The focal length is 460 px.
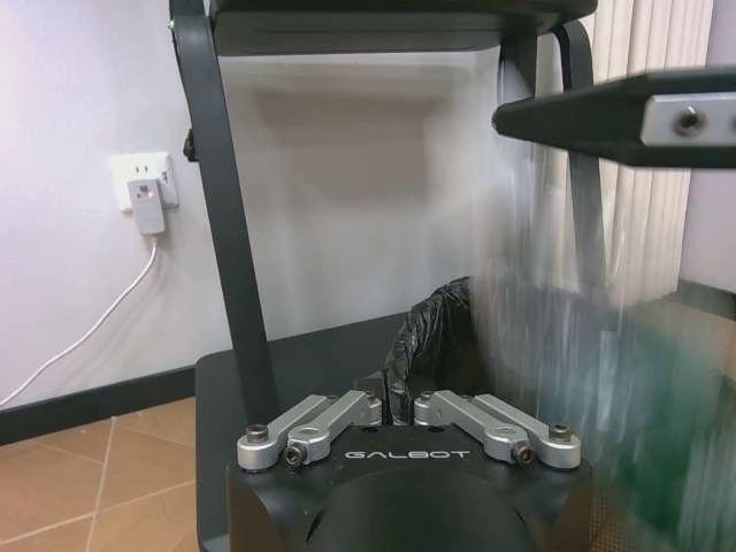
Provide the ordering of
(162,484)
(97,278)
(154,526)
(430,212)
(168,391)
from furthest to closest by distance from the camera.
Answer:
(430,212), (168,391), (97,278), (162,484), (154,526)

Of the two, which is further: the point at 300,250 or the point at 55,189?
the point at 300,250

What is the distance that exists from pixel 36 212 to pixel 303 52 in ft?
1.529

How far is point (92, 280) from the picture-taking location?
2.370 feet

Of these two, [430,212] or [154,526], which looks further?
[430,212]

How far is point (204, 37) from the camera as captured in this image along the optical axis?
1.593 ft

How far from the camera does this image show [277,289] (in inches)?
33.26

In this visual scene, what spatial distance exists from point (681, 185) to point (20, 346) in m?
1.287

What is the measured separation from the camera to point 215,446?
55.5 centimetres

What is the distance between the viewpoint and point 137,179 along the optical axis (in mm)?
687

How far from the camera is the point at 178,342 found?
0.803m

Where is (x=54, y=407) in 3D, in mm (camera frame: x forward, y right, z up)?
(752, -525, -205)

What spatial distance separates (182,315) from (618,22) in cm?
92.5

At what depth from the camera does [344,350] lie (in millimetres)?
780

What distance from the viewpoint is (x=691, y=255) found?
1.024m

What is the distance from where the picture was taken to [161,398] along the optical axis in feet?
2.668

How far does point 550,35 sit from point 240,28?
21.97 inches

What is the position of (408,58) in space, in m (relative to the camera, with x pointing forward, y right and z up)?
(0.812, 0.073, 0.411)

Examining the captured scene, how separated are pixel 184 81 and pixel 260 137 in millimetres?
278

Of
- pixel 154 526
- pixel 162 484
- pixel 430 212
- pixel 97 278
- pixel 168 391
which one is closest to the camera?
pixel 154 526

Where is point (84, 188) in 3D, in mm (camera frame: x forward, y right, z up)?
(681, -431, 148)

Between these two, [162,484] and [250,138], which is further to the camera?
[250,138]

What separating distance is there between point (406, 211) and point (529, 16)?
40.1 centimetres
